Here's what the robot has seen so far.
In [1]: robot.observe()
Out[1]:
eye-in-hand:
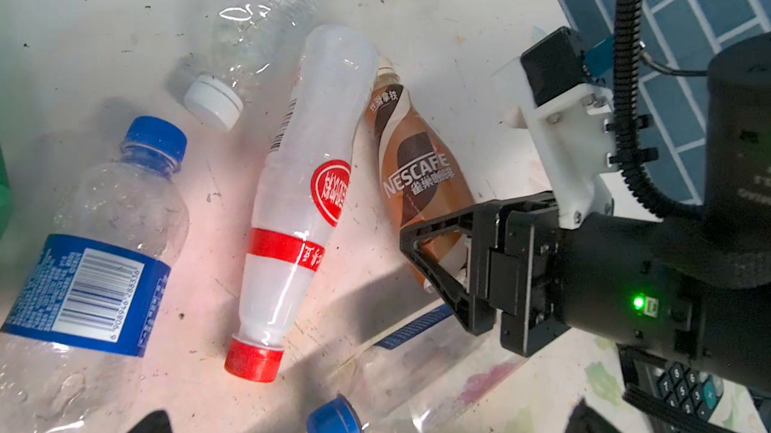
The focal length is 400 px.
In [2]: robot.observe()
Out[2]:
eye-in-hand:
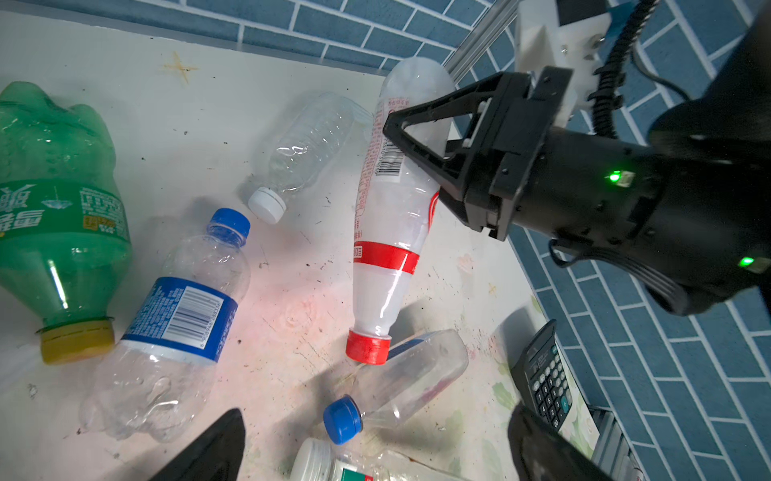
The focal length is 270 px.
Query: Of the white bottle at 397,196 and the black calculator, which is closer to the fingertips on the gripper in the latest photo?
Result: the white bottle
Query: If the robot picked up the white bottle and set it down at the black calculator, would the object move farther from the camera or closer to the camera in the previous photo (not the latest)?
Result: farther
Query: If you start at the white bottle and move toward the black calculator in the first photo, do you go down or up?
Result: down
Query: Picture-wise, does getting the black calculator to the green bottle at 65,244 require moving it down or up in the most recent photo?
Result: up
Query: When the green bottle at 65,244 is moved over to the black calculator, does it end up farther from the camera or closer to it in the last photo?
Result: farther
